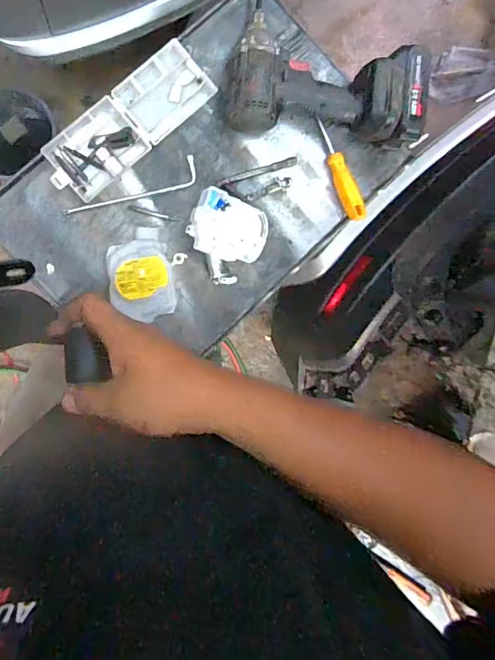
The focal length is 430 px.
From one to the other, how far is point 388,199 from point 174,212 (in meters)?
0.74

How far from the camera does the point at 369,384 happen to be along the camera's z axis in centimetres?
172.0

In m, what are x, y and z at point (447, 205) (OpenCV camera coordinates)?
(0.430, -0.287, 1.008)

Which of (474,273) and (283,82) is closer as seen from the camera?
(283,82)

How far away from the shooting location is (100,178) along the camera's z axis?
48.5 cm

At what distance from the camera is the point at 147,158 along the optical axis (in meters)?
0.50

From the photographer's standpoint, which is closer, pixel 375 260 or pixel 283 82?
pixel 283 82

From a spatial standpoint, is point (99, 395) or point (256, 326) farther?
point (256, 326)

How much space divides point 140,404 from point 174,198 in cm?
29.0

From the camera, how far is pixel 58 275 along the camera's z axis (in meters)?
0.50

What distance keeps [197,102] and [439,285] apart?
27.43 inches

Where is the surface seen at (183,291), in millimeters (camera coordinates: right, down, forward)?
(-81, -52, 541)

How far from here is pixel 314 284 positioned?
1196 mm

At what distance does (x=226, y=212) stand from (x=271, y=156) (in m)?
0.11

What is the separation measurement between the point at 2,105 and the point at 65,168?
0.85 meters

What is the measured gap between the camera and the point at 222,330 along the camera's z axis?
56.6cm

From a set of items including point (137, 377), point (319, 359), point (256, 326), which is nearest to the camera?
point (137, 377)

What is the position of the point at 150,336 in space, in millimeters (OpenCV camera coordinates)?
(-78, 3, 346)

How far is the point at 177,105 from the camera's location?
0.50m

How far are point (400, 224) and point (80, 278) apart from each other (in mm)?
779

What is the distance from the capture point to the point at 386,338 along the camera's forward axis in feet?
3.46

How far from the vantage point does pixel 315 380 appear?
4.102 feet

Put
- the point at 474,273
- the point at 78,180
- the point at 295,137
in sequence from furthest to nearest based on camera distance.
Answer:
1. the point at 474,273
2. the point at 295,137
3. the point at 78,180
